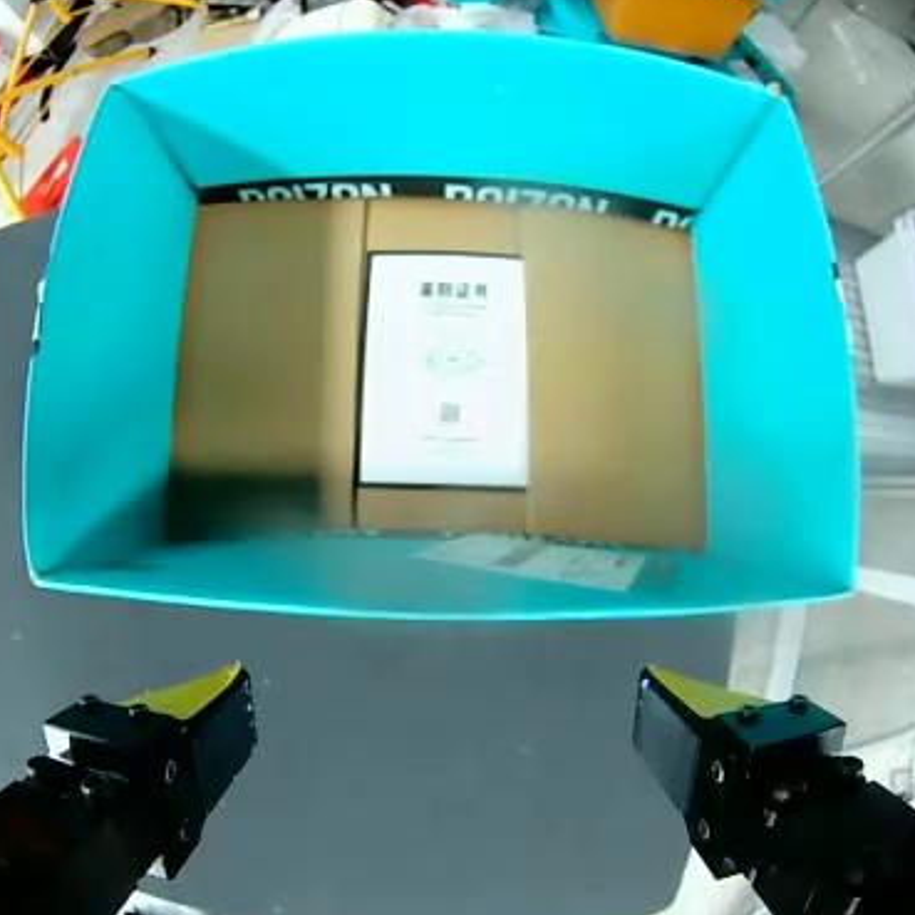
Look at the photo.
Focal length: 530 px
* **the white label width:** 11.1 cm
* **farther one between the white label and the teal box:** the white label
